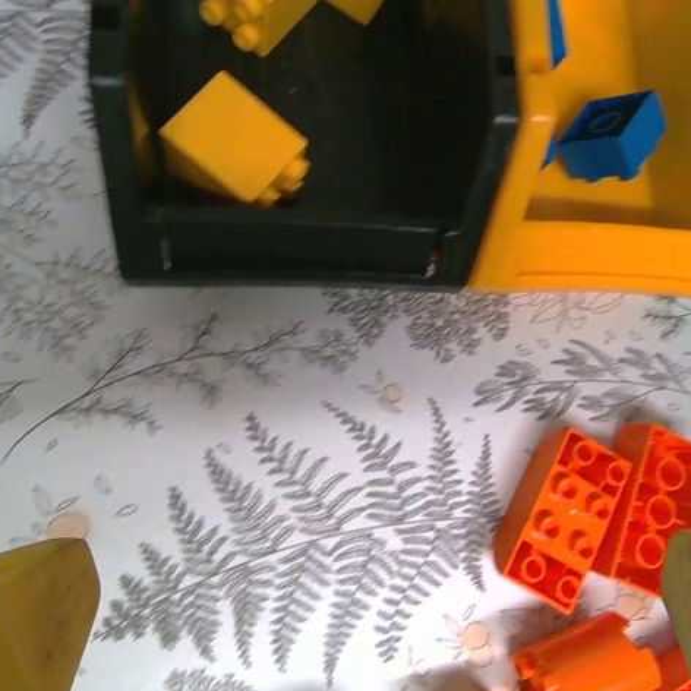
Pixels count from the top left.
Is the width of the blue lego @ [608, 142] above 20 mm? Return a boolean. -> true
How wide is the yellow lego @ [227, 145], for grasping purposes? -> roughly 46 mm
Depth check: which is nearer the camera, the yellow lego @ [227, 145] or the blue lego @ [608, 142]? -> the yellow lego
